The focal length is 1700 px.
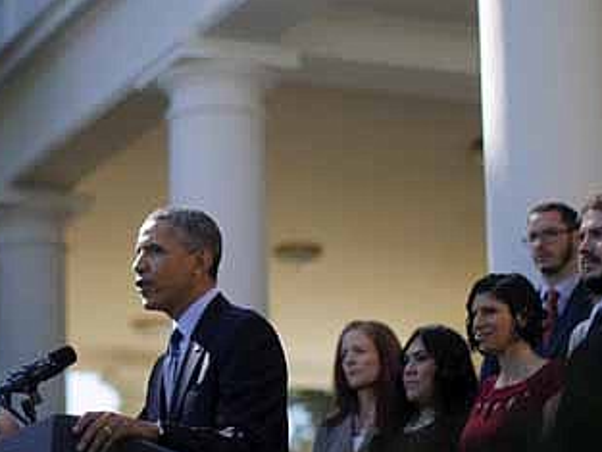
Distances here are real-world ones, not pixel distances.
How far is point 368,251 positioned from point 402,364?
41.0 feet

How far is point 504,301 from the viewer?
606cm

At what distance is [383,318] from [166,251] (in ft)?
60.4

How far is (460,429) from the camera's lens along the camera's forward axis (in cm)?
628

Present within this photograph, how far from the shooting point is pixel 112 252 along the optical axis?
63.0 feet

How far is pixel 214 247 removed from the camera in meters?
5.23

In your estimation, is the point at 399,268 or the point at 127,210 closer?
the point at 127,210

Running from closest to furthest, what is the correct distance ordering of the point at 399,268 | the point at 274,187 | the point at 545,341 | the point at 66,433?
the point at 66,433, the point at 545,341, the point at 274,187, the point at 399,268

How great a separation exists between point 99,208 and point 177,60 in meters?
6.23

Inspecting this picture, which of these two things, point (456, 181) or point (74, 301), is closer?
point (456, 181)

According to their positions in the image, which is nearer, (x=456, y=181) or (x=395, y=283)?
(x=456, y=181)

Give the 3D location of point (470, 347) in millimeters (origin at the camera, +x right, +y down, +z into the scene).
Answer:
(708, 507, 7093)

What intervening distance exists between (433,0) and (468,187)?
17.4ft

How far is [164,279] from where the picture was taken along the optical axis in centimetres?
512

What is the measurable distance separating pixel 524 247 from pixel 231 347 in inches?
128

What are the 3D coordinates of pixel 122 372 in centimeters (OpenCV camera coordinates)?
(-280, 229, 2646)

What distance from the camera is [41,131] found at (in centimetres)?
1359

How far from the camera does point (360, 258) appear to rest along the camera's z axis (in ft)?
65.6

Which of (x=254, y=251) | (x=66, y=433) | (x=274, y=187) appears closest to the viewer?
(x=66, y=433)

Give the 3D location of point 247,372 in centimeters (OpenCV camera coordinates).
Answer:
(-15, 42, 486)

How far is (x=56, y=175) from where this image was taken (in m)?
14.0

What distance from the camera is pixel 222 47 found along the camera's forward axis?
10887mm

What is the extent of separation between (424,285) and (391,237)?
2725 mm
